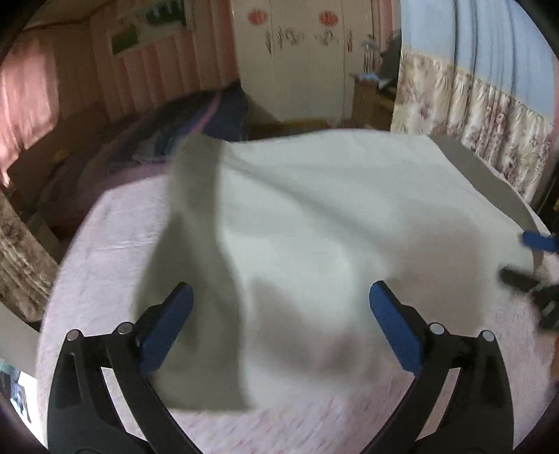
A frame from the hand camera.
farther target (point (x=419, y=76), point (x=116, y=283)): Point (x=419, y=76)
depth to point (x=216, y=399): 125 mm
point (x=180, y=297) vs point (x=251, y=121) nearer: Point (x=180, y=297)
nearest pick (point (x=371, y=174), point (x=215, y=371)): Point (x=215, y=371)
